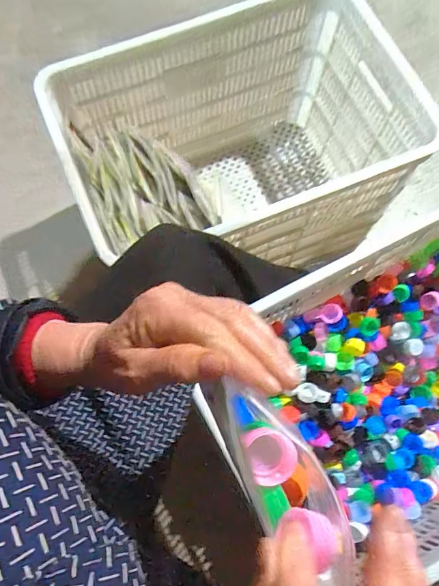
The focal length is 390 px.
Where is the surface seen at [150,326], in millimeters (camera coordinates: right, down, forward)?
(-40, 21, 223)

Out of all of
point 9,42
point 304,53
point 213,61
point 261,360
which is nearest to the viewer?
point 261,360

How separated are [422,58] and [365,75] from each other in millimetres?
581

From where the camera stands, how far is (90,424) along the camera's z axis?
1.345ft

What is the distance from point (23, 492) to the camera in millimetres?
158

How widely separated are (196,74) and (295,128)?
319 millimetres

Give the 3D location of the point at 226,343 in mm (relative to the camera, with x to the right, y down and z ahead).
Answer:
(3, 29, 209)

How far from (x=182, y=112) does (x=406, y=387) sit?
28.85 inches

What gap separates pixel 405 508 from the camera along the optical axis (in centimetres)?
58.5

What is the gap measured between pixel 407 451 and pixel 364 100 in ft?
2.241

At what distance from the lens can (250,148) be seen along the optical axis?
1034mm

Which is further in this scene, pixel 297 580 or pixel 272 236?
pixel 272 236

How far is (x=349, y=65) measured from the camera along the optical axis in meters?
0.871

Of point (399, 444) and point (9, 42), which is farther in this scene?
point (9, 42)

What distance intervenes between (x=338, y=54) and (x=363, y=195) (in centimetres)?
32.8

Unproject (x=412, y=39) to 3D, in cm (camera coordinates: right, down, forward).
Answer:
(55.1, -70.3, 129.3)

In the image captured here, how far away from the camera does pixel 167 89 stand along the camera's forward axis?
0.849m

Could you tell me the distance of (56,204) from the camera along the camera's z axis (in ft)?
3.722

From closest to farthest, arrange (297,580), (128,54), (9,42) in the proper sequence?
(297,580), (128,54), (9,42)

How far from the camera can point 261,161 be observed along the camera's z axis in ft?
3.361

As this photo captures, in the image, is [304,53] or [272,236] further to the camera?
[304,53]

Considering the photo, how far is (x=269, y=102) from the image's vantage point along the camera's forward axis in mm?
997

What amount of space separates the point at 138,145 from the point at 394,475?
0.775 meters
